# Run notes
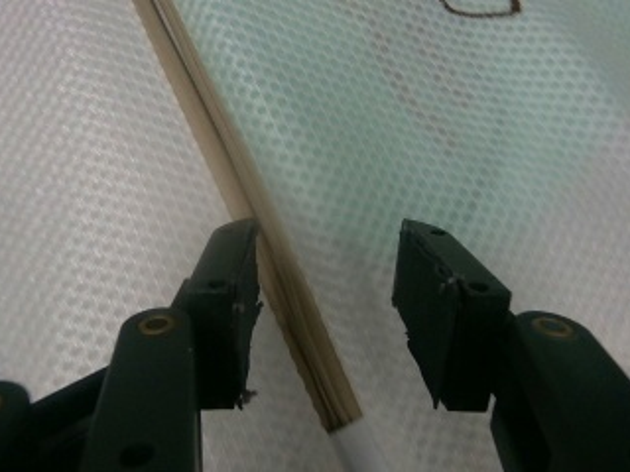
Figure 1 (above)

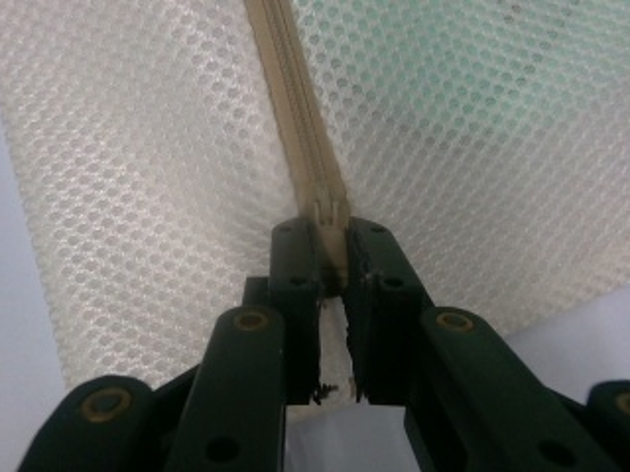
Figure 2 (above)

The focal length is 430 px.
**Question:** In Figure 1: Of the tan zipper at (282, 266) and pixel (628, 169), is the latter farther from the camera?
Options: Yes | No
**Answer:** Yes

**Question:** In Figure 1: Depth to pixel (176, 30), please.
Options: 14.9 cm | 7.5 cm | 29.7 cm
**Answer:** 14.9 cm

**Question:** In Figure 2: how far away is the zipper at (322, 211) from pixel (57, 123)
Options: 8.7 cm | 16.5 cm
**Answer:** 8.7 cm

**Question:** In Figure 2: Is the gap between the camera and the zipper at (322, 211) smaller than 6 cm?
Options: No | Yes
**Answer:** No

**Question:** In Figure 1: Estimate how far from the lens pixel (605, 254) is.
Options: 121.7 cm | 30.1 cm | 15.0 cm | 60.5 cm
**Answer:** 15.0 cm

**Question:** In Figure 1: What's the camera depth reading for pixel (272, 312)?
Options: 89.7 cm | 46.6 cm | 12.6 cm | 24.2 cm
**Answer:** 12.6 cm

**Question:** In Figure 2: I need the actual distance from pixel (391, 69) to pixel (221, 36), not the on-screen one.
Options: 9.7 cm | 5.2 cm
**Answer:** 5.2 cm

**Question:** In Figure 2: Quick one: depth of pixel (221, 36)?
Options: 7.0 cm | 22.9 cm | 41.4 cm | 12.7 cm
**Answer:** 12.7 cm

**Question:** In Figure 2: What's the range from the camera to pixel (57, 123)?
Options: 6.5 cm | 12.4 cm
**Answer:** 12.4 cm

